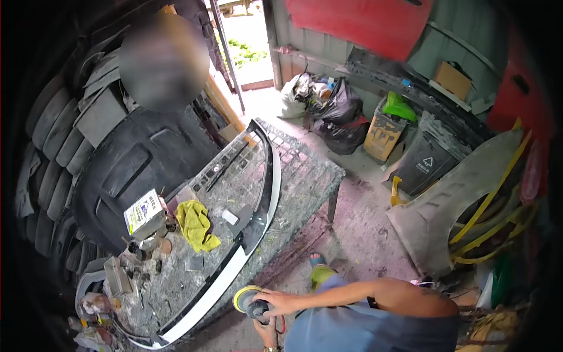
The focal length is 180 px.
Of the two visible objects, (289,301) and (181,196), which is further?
(181,196)

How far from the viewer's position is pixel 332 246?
4.709 feet

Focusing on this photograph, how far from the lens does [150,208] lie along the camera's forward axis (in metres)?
0.663

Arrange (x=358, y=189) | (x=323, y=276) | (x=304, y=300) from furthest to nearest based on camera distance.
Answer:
(x=358, y=189)
(x=323, y=276)
(x=304, y=300)

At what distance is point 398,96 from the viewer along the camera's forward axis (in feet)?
3.921

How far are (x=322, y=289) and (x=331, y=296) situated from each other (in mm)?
258

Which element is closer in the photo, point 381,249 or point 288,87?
point 381,249

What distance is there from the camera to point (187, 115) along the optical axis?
128.1cm

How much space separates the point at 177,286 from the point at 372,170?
193.7 cm

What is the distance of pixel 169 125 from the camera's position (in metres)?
1.258

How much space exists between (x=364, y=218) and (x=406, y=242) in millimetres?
478

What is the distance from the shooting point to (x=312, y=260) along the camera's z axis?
4.403 feet

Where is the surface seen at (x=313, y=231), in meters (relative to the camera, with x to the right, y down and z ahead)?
(0.221, 0.445, 1.507)

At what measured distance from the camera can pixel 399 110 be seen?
1.151 meters

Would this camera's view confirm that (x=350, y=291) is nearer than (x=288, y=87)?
Yes

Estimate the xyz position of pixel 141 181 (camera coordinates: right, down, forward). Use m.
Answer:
(-1.404, 0.019, 1.300)

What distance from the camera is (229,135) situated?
5.861 ft

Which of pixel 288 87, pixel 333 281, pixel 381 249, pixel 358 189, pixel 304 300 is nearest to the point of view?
pixel 304 300

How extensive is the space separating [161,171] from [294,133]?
59.91 inches

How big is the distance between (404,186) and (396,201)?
0.234 m

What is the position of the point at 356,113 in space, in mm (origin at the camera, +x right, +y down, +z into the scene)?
(723, -696, 1697)

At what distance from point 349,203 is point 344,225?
21.9 cm

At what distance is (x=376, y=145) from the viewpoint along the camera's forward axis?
1.620 meters
